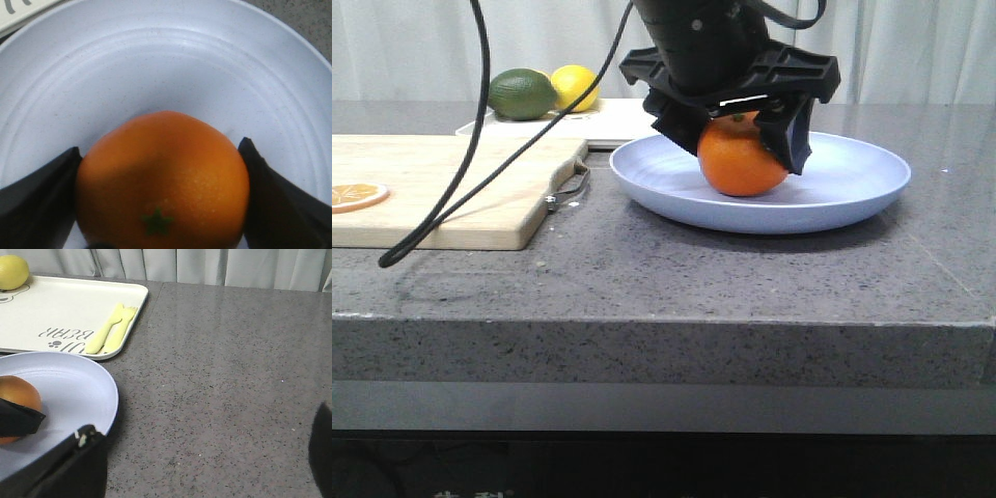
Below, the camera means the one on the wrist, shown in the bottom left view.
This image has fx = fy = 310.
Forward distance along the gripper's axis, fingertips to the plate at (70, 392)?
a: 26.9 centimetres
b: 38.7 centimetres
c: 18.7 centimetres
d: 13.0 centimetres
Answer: a
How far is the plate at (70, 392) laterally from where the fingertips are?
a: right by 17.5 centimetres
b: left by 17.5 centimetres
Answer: b
